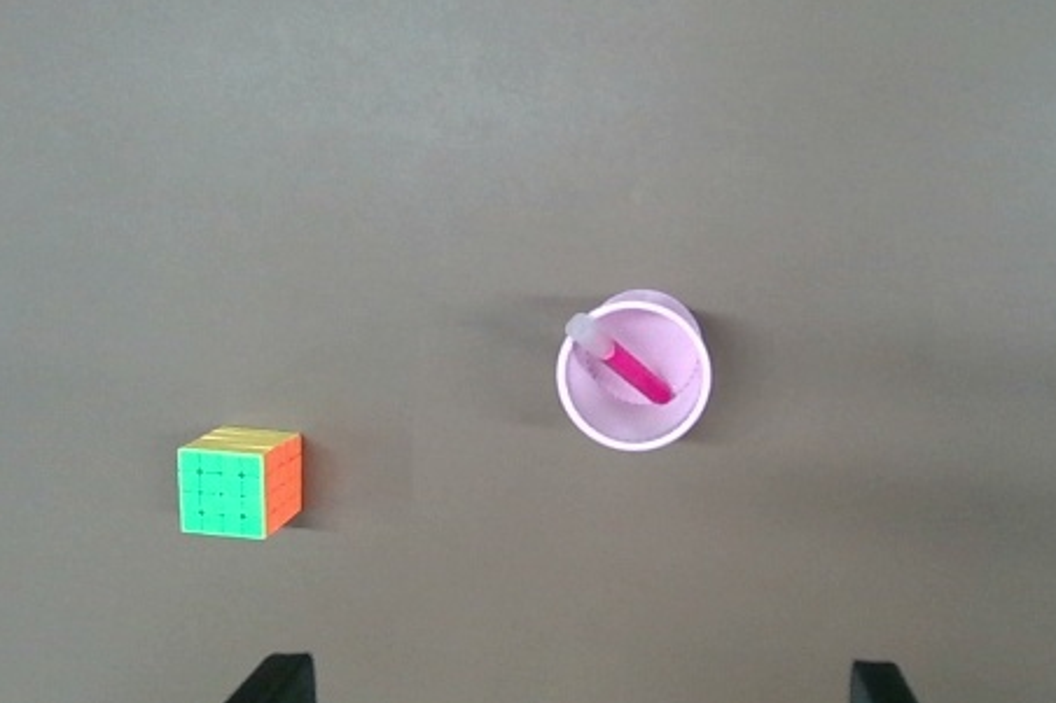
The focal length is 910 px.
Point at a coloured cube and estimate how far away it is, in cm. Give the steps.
Location: (241, 470)
Endpoints: (239, 428), (239, 536)
Size in pixels = 536 − 428 = 108 px
Real size ≈ 7.6 cm
Distance from the camera = focal length × real size / size in pixels = 910 × 7.6 / 108 = 64.0 cm
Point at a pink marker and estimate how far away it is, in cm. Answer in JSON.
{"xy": [582, 330], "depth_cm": 51.7}
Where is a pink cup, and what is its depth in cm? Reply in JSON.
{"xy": [599, 393], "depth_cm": 59.9}
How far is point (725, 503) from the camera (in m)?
0.640
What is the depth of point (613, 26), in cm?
58.4
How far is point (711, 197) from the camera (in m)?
0.601
